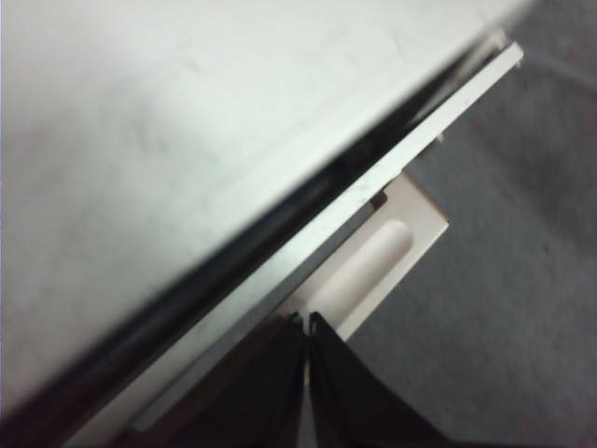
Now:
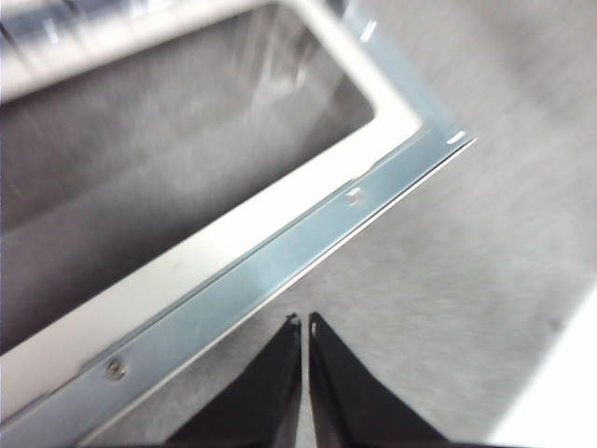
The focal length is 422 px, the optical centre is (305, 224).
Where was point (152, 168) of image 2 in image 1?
hidden
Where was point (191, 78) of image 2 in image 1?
hidden
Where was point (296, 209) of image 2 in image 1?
hidden
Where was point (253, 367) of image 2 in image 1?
on the gripper
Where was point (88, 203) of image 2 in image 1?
hidden
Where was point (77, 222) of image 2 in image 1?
hidden
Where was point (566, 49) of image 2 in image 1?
out of view
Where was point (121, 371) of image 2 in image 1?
out of view
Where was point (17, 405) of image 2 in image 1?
out of view
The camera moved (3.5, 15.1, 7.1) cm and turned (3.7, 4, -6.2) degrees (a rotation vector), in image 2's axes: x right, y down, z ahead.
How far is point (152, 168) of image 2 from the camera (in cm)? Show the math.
In image 1: hidden, so can't triangulate
Estimated depth ≈ 22.3 cm
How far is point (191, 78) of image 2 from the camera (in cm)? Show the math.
In image 1: hidden, so can't triangulate
Estimated depth ≈ 24.9 cm
